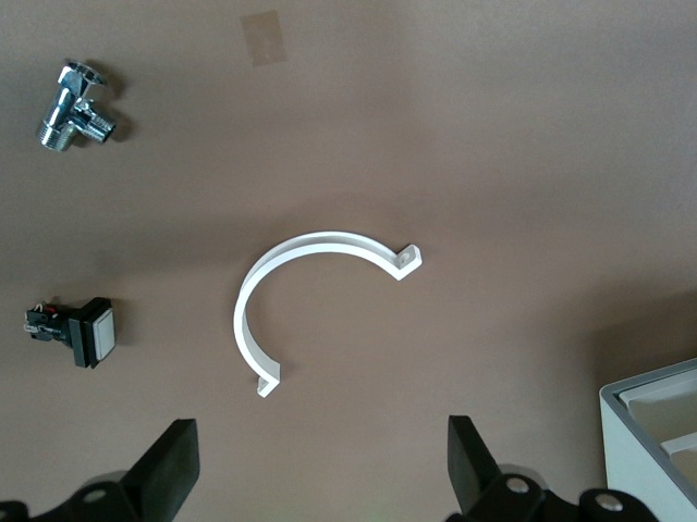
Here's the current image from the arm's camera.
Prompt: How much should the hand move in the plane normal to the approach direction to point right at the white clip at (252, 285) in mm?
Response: Left by 70 millimeters; up by 31 millimeters.

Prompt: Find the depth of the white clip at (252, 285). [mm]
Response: About 339 millimeters.

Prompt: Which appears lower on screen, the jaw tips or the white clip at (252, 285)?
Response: The jaw tips.

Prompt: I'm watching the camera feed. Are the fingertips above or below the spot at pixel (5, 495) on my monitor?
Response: Above.

